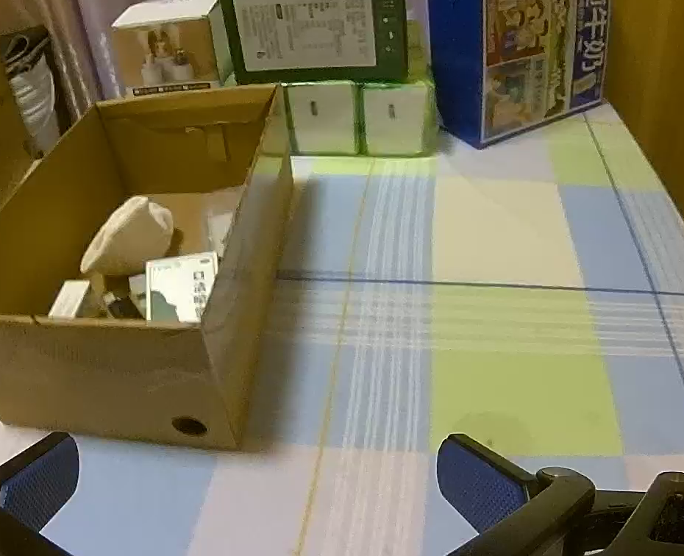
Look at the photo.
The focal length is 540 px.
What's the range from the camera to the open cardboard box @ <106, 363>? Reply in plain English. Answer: The camera is 31.5 centimetres from the open cardboard box @ <106, 363>.
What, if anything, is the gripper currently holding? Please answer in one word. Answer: Nothing
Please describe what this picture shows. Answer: The picture shows a table with a checked cloth, on which an open cardboard box containing several small items stands near other packages, with dark and blue gripper fingers visible at the bottom edge.
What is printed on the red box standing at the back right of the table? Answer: That box is blue, with printed pictures and characters.
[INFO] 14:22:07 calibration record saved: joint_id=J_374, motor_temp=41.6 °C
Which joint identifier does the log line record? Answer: J_374
